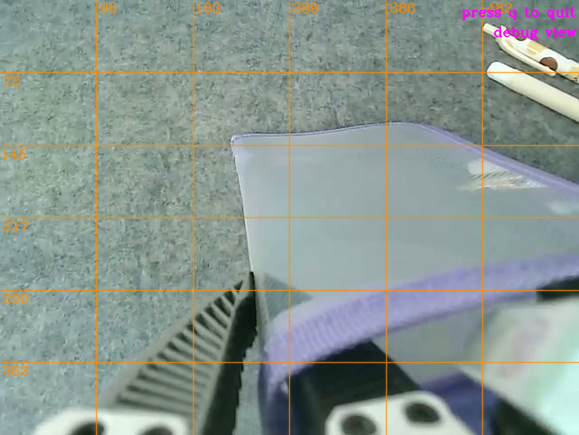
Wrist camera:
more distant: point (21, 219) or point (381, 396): Point (21, 219).
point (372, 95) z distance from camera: 29 centimetres.
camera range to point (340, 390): 8 centimetres.
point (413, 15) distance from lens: 30 centimetres.
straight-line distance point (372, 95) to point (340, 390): 24 centimetres.
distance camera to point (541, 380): 8 centimetres.
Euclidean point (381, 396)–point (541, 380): 3 centimetres.
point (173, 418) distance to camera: 8 centimetres.
